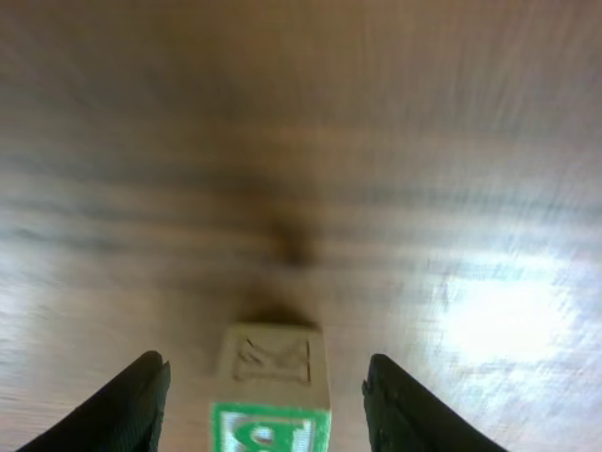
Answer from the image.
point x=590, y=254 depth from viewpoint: 11.4 cm
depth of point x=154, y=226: 10.8 cm
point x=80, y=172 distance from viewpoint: 10.2 cm
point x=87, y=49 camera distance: 9.0 cm
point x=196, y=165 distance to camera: 10.2 cm
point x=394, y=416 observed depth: 7.6 cm
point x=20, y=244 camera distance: 11.0 cm
